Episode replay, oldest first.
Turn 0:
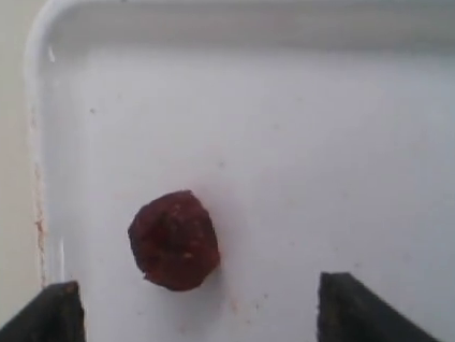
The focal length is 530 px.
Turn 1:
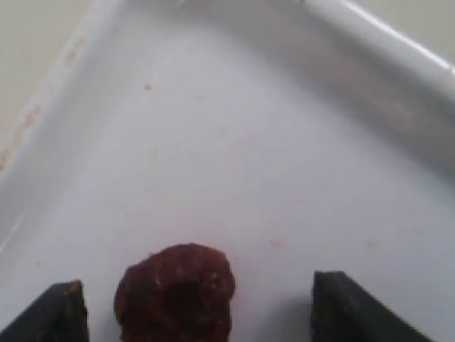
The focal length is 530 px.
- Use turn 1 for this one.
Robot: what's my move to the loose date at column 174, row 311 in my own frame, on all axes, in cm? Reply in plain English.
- About 0.5 centimeters to the left, 0.3 centimeters up and 0.2 centimeters back.
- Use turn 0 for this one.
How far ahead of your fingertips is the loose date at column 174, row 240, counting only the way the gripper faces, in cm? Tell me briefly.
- 3.9 centimeters or so.
